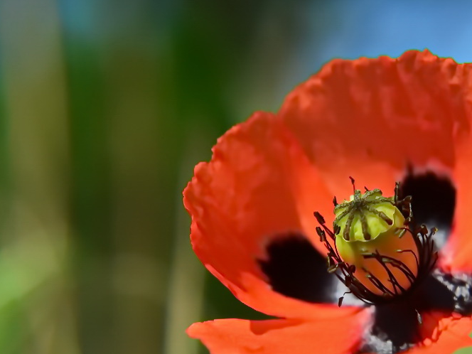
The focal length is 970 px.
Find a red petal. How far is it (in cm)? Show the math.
Location: (322, 352)
Edge pixels: (189, 334), (470, 345)
Apparent size = √((470 − 189)² + (345 − 334)²) = 281 px
True size ≈ 3.7 cm
Distance from the camera = focal length × true size ÷ apparent size = 970 × 3.7 ÷ 281 = 12.8 cm
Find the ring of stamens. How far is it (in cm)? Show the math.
Location: (384, 260)
Edge pixels: (315, 212), (421, 279)
Apparent size = √((421 − 315)² + (279 − 212)²) = 125 px
True size ≈ 1.9 cm
Distance from the camera = focal length × true size ÷ apparent size = 970 × 1.9 ÷ 125 = 14.7 cm
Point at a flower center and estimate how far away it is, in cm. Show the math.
Location: (377, 246)
Edge pixels: (334, 200), (412, 291)
Apparent size = √((412 − 334)² + (291 − 200)²) = 120 px
True size ≈ 1.9 cm
Distance from the camera = focal length × true size ÷ apparent size = 970 × 1.9 ÷ 120 = 15.4 cm
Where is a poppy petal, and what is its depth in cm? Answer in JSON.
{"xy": [438, 143], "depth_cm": 15.7}
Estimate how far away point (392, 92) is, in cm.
15.6
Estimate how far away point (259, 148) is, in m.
0.160
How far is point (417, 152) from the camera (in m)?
0.161
